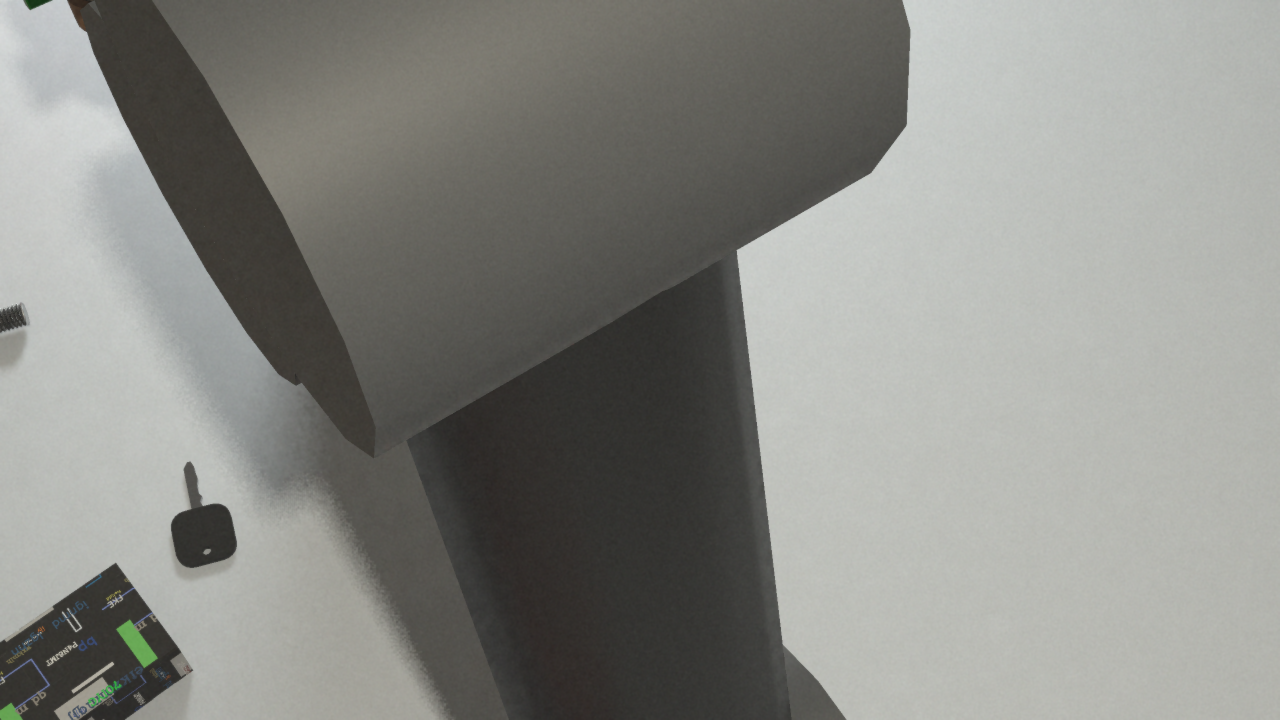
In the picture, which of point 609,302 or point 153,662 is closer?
point 609,302

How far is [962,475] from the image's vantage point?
0.83 meters

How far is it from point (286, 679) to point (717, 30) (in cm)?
54.3

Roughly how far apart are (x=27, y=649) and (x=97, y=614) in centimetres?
3.2

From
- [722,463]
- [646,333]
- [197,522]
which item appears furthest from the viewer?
[197,522]

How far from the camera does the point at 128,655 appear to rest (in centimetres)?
74.3

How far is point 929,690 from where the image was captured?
0.78 metres

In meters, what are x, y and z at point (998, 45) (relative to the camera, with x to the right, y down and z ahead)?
(0.194, -0.170, 0.947)

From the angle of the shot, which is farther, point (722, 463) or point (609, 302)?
point (722, 463)

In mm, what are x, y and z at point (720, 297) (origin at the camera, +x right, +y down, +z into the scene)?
(17, -13, 364)

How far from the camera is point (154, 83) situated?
325 millimetres

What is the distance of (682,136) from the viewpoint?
30.1cm

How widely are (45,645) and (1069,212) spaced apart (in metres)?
0.54

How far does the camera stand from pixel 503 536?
1.294ft

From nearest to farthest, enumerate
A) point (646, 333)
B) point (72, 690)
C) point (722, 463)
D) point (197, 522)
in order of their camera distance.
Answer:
point (646, 333) < point (722, 463) < point (72, 690) < point (197, 522)

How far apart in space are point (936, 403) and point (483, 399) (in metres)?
0.52

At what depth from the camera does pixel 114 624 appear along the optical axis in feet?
2.46

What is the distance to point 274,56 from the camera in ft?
0.90

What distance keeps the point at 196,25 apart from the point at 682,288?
0.11 metres

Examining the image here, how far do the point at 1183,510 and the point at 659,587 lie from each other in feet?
1.59

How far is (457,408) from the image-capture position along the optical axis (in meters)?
0.33

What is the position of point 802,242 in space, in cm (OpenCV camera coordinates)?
(8.2, -6.0, 88.6)

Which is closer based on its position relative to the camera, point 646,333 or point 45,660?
point 646,333
